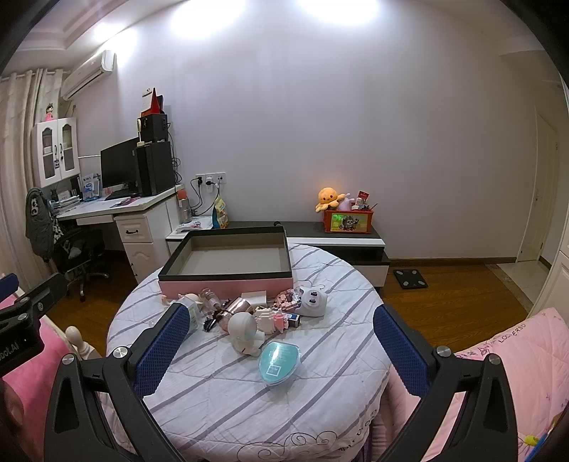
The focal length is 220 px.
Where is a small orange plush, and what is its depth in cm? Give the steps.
Location: (329, 198)
Endpoints: (323, 210), (334, 189)
Span in the image = √((334 − 323)² + (210 − 189)²) = 24 px
Physical span ≈ 15.7 cm
Distance = focal length × physical span ÷ span in the image = 220 × 15.7 ÷ 24 = 143.9 cm
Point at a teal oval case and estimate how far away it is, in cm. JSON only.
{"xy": [279, 360], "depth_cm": 26.3}
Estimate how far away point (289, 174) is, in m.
1.525
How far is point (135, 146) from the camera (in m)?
1.327
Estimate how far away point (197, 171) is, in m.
1.552
